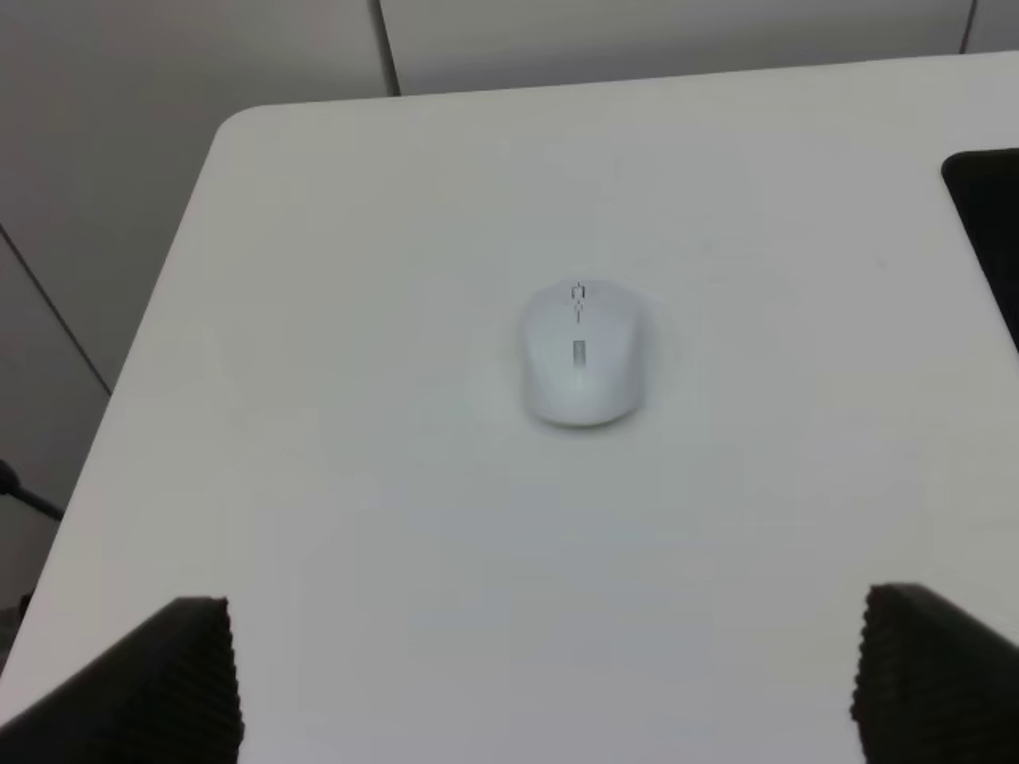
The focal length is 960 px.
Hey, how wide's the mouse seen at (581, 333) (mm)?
57
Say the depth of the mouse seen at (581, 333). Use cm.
45.8
